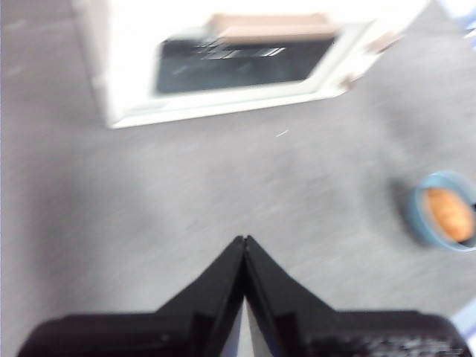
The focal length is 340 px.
Prompt: If the gripper were to line up with the bowl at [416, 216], would it shift left or right?
Response: right

Prompt: What distance along the pointing axis separates the jaws from the bowl?
Response: 33.9 centimetres

